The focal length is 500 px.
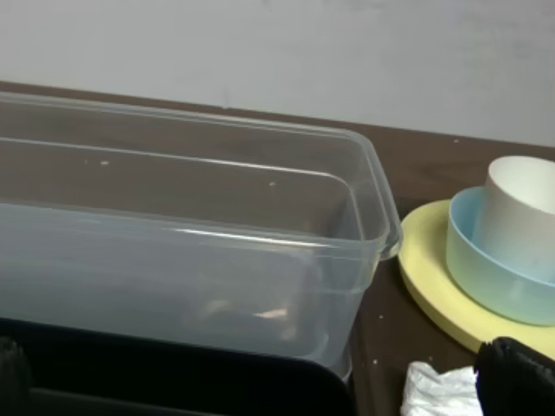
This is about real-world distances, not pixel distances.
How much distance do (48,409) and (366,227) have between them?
0.649 ft

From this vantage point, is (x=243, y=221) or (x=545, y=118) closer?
(x=243, y=221)

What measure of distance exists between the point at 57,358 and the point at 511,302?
0.933 feet

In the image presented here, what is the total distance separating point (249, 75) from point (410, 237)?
0.962 feet

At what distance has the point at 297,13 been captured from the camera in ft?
1.802

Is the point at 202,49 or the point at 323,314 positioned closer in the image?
the point at 323,314

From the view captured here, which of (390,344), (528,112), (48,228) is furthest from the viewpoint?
(528,112)

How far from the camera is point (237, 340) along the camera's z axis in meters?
0.282

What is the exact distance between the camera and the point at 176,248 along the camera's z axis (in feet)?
0.783

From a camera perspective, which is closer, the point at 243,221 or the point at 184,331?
the point at 184,331

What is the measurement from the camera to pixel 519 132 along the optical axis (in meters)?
0.627

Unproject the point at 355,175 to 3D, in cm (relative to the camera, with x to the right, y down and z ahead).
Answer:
(5.1, -2.2, 33.1)

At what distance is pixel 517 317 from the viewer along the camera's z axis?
1.133 feet

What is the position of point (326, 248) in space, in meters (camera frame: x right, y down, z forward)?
(0.022, 0.018, 0.232)

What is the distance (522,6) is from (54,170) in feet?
1.668

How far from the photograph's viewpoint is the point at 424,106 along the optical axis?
0.610 metres

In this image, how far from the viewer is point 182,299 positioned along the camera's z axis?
265 millimetres

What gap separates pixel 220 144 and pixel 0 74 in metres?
0.412

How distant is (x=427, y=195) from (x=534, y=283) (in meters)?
0.183

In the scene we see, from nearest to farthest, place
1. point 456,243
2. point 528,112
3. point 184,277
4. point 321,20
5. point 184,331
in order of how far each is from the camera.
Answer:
1. point 184,277
2. point 184,331
3. point 456,243
4. point 321,20
5. point 528,112

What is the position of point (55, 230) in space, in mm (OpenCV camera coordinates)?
(-107, 11, 234)

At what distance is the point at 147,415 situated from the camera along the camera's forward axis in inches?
10.32

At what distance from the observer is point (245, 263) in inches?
9.64
